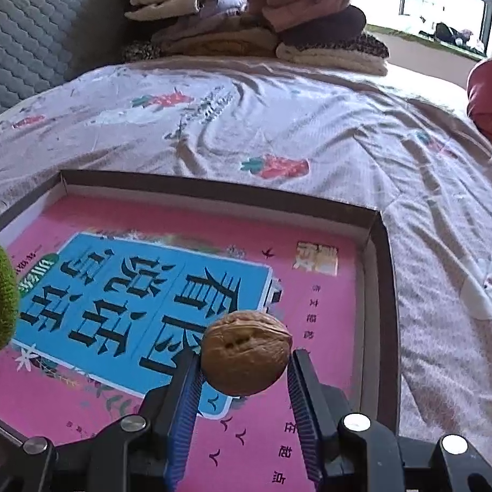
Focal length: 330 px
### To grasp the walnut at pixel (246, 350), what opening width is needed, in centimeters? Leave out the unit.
3.1

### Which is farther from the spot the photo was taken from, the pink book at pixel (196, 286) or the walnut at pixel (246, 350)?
pink book

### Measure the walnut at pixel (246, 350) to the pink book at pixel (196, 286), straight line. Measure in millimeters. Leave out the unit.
109

